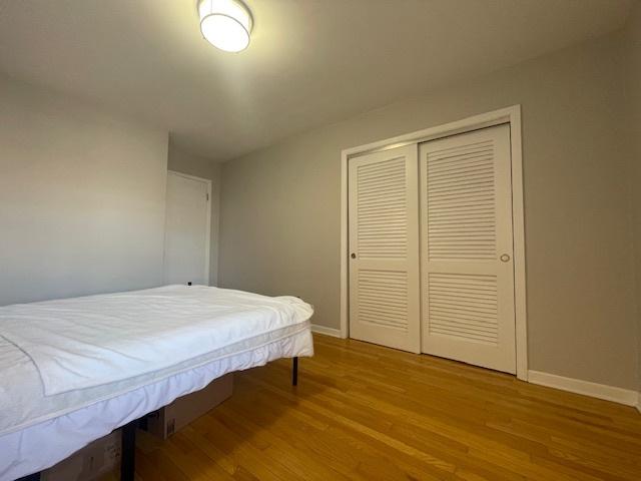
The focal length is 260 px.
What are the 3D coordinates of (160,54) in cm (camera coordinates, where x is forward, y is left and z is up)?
(191, 117, 136)

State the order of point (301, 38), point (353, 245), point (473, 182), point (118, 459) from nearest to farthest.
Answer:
1. point (118, 459)
2. point (301, 38)
3. point (473, 182)
4. point (353, 245)

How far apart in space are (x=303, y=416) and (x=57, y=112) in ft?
10.7

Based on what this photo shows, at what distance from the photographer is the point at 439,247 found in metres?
2.33

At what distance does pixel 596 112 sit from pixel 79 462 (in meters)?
3.30

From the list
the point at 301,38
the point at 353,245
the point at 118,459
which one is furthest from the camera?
the point at 353,245

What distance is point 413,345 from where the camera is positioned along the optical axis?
243cm

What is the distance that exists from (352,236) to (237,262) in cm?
190

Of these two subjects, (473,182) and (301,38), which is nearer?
(301,38)

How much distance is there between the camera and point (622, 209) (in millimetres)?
1636

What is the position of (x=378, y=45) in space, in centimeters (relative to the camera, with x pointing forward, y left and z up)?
(182, -40, 136)

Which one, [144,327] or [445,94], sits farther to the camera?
[445,94]

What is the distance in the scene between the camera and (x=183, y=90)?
2.35 m

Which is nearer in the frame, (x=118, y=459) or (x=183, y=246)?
(x=118, y=459)

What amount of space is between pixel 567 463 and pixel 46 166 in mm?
4032

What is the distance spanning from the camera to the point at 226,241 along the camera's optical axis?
13.2ft

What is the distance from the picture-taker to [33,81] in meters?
2.21

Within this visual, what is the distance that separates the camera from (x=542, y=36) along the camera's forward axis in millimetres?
1736

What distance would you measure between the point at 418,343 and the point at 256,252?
2312mm

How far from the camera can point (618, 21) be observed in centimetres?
162

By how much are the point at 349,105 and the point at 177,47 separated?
150 cm

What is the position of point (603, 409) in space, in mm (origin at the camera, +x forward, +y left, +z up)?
(1542, -1676, -1000)

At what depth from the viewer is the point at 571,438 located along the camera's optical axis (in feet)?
4.26
